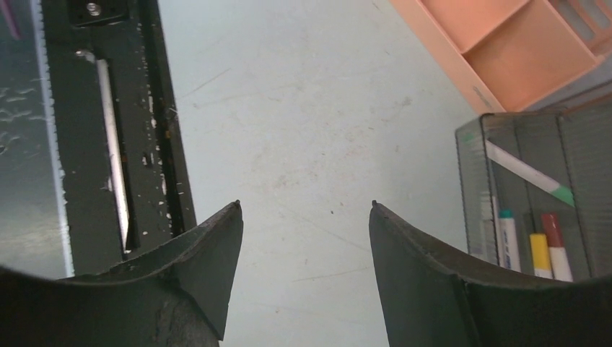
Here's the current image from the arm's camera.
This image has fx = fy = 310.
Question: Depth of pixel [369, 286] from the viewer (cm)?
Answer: 34.5 centimetres

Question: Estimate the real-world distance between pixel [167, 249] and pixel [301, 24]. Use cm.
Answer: 34.8 centimetres

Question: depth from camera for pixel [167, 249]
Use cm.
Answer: 9.0 centimetres

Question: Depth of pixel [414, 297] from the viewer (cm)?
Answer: 8.7 centimetres

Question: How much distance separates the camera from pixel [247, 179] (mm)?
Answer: 360 millimetres

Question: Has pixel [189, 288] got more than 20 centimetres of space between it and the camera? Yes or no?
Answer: no

